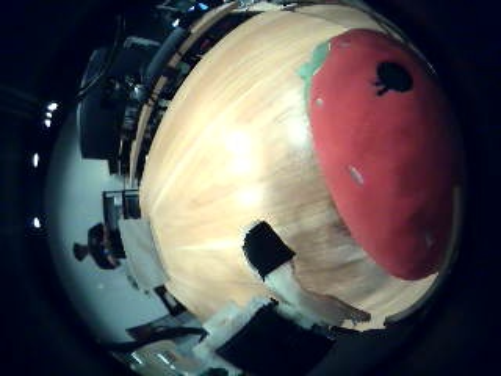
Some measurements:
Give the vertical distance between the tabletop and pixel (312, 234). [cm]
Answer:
0.0 centimeters.
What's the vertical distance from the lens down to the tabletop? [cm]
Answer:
10.5 centimeters.
